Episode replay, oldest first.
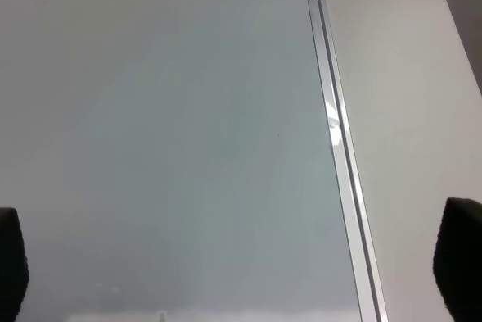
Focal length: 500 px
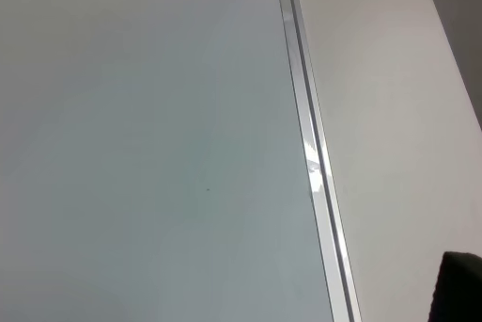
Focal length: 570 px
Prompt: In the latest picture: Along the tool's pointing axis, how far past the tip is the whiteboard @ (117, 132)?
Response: The along-axis distance from the fingertips to the whiteboard @ (117, 132) works out to 34.4 centimeters.

